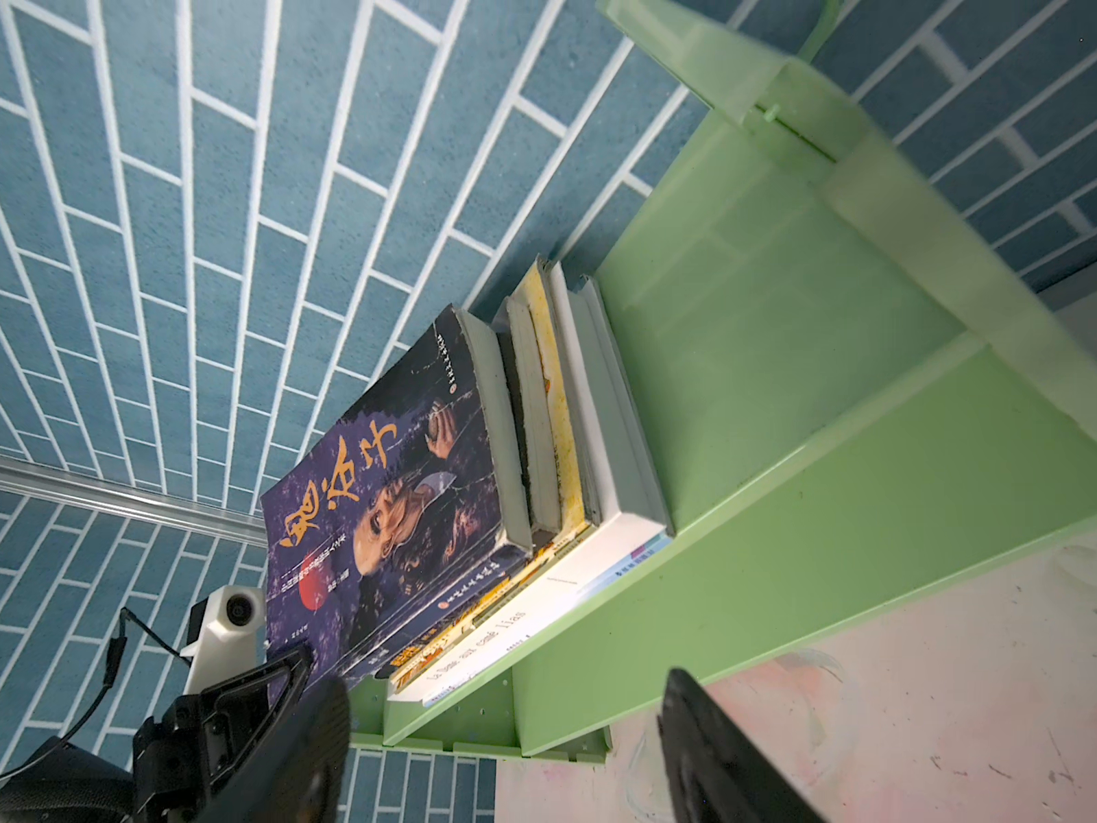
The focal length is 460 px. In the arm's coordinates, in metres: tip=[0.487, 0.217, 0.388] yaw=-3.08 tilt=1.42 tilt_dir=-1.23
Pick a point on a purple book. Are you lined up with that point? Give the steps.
Purple book: pixel (395, 509)
Spot straight below the gripper: (809, 754)
Gap right in the image ≈ -0.117 m
Gap up in the image ≈ 0.115 m
Image right, in the arm's axes = (cos(yaw), sin(yaw)) = (cos(-3.08), sin(-3.08)) = (-0.998, -0.062)
Image up, in the arm's axes = (-sin(yaw), cos(yaw)) = (0.062, -0.998)
Move = gap right * image right + gap up * image up = -0.117 * (-0.998, -0.062) + 0.115 * (0.062, -0.998) = (0.124, -0.108) m
Goal = tip + move = (0.487, 0.217) + (0.124, -0.108) = (0.611, 0.109) m
Length of the move = sqrt(0.124^2 + (-0.108)^2) = 0.164 m
Lined up (within 0.02 m)? 0.164 >= 0.02, so no
